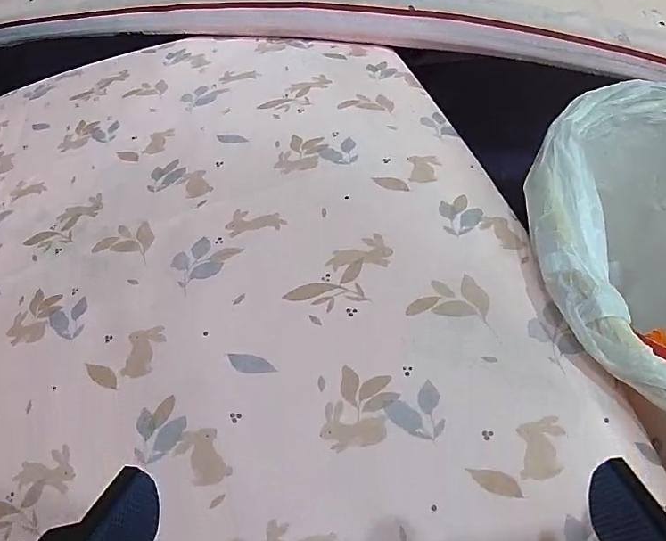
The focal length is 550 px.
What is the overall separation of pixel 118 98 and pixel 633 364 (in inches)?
14.34

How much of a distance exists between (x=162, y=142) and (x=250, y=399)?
19.0 cm

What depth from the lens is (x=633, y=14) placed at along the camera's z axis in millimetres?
357

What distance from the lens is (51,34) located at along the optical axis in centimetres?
44.6

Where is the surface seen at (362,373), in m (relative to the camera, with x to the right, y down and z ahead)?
(0.011, 0.039, 0.207)

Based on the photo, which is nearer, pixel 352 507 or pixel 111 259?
pixel 352 507

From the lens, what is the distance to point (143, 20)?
42.1 cm

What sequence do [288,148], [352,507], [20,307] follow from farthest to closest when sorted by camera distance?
1. [288,148]
2. [20,307]
3. [352,507]

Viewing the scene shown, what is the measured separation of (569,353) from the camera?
202 millimetres

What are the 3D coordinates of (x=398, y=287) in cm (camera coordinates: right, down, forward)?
(2.8, 0.7, 23.3)

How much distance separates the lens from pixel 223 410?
0.202 metres

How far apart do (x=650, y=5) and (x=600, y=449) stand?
40.1 cm

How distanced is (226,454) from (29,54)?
0.540m

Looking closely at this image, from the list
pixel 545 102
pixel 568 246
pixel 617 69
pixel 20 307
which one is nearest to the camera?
pixel 568 246

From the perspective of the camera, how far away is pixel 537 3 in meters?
0.359

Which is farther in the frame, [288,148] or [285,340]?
[288,148]

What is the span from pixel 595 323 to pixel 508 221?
80 millimetres

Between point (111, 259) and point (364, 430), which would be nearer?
point (364, 430)

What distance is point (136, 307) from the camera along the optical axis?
9.35 inches

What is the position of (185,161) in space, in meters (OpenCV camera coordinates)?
(-0.086, -0.063, 0.307)

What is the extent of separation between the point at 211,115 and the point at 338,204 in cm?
12.5

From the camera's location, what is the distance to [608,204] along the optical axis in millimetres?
344

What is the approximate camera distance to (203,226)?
0.269 metres
